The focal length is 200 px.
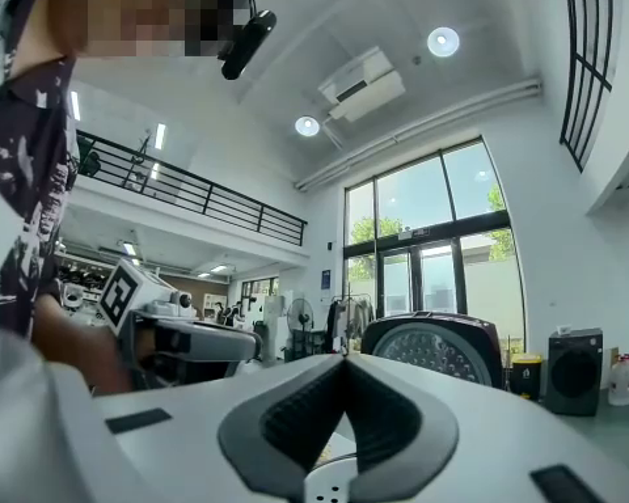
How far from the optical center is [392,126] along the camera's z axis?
3959 millimetres

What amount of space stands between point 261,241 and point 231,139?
8.791 ft

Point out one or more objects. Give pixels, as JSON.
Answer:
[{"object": "lid", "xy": [527, 358]}]

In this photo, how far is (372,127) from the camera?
14.505 ft

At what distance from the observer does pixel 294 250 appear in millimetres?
5089

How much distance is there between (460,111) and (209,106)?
5475 mm

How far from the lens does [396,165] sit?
4.172 meters

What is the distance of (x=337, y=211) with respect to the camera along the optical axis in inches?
199.41

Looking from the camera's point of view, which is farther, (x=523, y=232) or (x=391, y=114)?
(x=391, y=114)

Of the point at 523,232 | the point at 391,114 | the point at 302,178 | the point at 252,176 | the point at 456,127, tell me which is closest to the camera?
the point at 523,232

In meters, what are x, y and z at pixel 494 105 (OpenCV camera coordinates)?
(3.252, -2.887, 2.296)

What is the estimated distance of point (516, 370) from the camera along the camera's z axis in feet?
4.547

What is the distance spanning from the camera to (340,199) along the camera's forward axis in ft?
16.884

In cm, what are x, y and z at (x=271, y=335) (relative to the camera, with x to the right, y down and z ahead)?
(-115.2, 217.7, 492.3)

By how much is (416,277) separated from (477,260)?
1167 mm

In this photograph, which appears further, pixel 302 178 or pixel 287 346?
pixel 302 178

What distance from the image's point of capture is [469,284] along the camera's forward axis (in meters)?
2.618

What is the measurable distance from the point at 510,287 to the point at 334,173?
4671 millimetres
